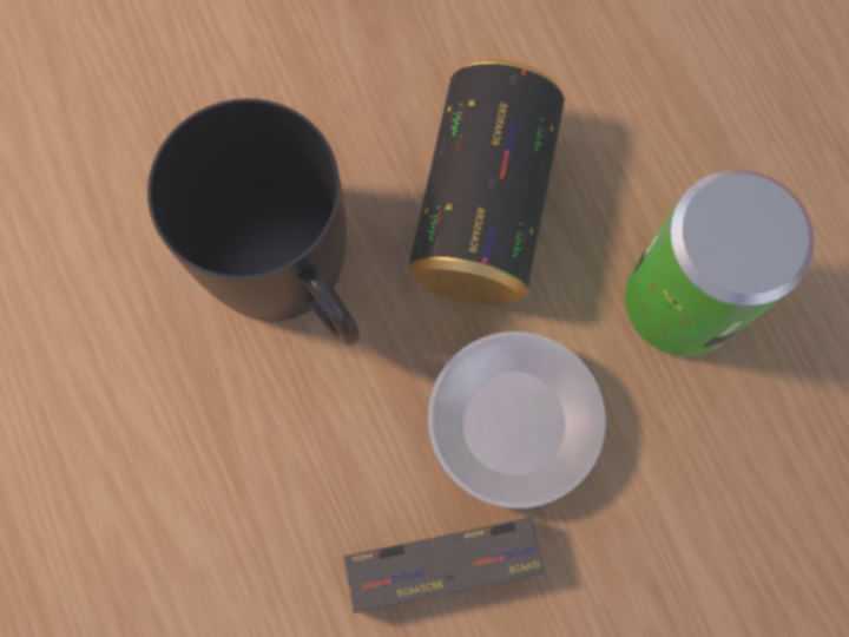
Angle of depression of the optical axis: 76 deg
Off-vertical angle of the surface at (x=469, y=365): 42 deg
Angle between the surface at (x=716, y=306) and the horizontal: 90 deg
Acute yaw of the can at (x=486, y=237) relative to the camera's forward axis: 12 deg
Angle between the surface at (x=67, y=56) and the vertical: 90 deg
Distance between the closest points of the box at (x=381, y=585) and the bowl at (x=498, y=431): 0.5 centimetres
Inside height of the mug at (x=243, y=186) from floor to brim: 10.3 centimetres
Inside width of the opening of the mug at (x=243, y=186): 8.9 centimetres
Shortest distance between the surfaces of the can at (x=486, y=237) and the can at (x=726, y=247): 5.5 centimetres
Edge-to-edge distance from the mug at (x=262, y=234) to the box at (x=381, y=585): 10.5 centimetres
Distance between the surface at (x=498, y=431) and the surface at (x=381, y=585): 10.5 centimetres
